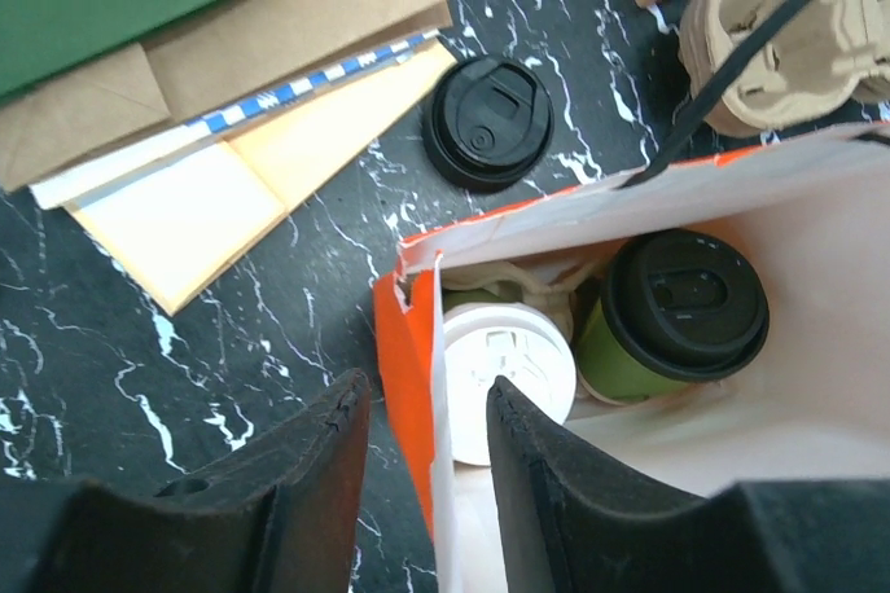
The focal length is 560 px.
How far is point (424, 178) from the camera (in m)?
0.402
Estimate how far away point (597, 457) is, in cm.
8.7
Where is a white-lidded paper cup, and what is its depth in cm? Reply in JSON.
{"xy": [503, 339], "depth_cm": 27.7}
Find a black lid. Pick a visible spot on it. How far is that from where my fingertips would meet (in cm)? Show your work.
Where the fingertips would meet: pixel (425, 383), depth ≈ 14.9 cm
Black lid: pixel (487, 122), depth ≈ 36.8 cm
Forward = object depth - fingertip depth = 36.8 - 14.9 = 21.9 cm
Right of the fingertips ≈ 3.8 cm
Down from the fingertips ≈ -14.5 cm
Total distance = √(forward² + right² + down²) = √(21.9² + 3.8² + (-14.5)²) = 26.5 cm
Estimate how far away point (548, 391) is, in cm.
28.6
